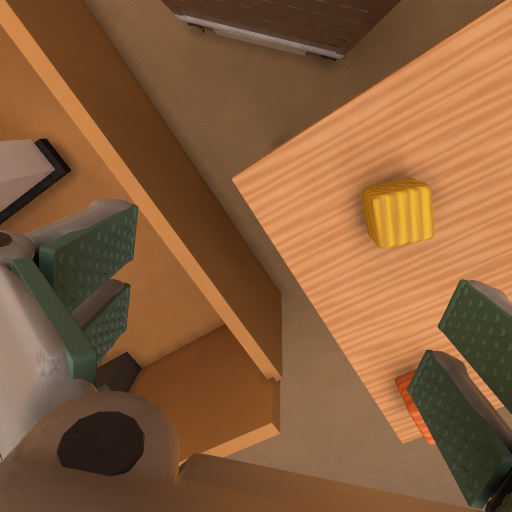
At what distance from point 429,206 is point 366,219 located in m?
0.095

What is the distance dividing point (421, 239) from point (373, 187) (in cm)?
10.3

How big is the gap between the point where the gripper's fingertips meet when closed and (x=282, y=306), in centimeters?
135.8

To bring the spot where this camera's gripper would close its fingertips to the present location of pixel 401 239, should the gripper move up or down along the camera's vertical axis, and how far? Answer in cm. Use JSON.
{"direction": "up", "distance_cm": 4.1}

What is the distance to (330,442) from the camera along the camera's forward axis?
172.6 centimetres

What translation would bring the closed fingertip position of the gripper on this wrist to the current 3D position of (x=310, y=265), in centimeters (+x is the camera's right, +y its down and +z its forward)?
(8.4, -0.2, 47.0)

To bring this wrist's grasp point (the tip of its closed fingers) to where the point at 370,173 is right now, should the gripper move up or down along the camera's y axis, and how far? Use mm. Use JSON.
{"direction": "up", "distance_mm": 145}

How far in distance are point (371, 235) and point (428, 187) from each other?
0.341 ft

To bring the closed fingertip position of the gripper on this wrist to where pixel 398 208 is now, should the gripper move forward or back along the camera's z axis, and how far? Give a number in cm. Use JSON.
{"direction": "forward", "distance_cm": 34.6}

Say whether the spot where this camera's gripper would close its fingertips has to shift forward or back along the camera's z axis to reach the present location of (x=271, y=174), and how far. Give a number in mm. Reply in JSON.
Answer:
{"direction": "forward", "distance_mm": 419}

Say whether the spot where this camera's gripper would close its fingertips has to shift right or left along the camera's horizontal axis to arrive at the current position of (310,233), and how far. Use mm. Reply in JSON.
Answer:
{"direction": "right", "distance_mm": 80}

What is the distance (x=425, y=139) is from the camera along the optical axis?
51.4 cm

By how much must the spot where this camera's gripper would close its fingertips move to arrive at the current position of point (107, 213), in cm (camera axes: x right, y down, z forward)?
(-5.3, -3.0, -2.7)

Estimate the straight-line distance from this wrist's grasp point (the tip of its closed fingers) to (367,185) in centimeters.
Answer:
46.5

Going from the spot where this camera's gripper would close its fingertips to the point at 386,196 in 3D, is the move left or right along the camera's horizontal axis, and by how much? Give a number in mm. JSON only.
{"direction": "right", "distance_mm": 167}

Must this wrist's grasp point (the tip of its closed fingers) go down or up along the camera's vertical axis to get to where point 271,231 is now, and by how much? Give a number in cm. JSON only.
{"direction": "up", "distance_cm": 5.9}

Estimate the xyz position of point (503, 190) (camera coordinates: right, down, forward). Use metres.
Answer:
(0.380, -0.101, 0.533)

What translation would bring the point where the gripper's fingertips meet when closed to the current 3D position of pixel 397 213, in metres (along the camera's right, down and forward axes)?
(0.184, -0.076, 0.348)

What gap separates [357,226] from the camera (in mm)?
567

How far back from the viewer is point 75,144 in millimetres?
1239
